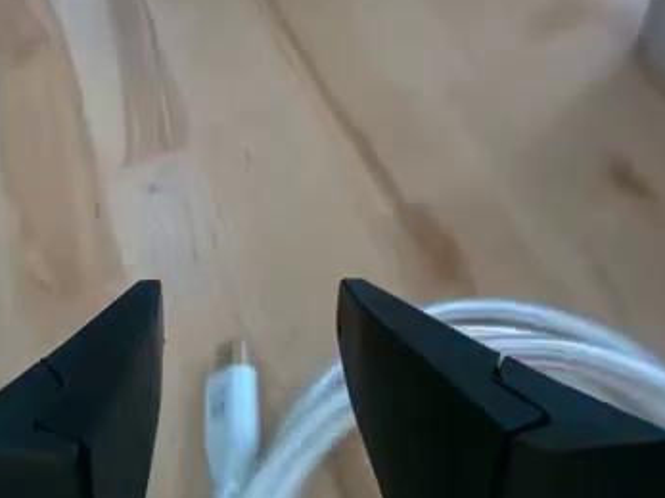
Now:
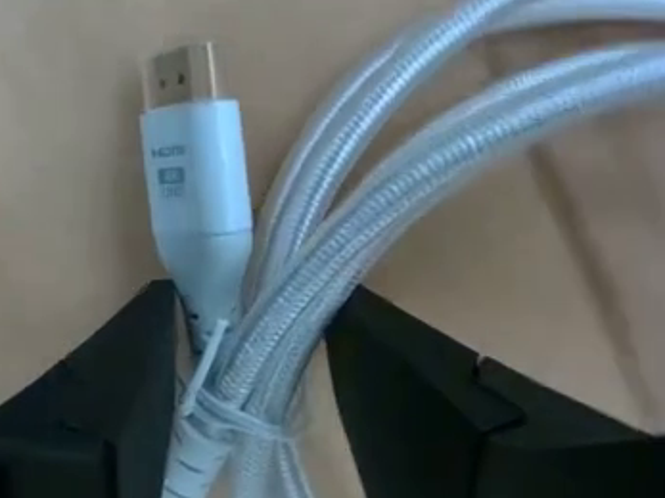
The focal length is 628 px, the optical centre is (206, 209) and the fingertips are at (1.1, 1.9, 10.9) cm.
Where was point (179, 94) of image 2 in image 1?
[226, 364]
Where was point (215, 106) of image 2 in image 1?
[243, 370]
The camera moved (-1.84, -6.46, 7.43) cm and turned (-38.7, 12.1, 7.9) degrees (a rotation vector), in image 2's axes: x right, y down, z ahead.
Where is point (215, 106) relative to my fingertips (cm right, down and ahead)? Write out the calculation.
In image 1: (243, 370)
Lens distortion: small
Corrected for the turn = (243, 370) rotated by (38.7, -12.1, -7.9) degrees = (94, -73)
Parallax in y = -73 − 106 = -179 px
Pixels from centre = -73 − 209 = -282 px
Depth = (focal length × move down − pixels from centre × move ahead) / parallax = (628 × (-6.46) − (-282) × 7.43) / (-179) = (-4056.88 − (-2095.26)) / (-179) = -1961.62 / (-179) = 11.0 cm
Right of the camera = (x − centre x) × depth / focal length = (215 − 206) × 11.0 / 628 = 0.2 cm
Down from the camera = (y − centre y) × depth / focal length = (106 − 209) × 11.0 / 628 = -1.8 cm
Offset = (right, down, depth) − fingertips = (0.2, -1.8, 11.0) − (1.1, 1.9, 10.9) = (-0.9, -3.7, 0.1) cm
Between the fingers? no
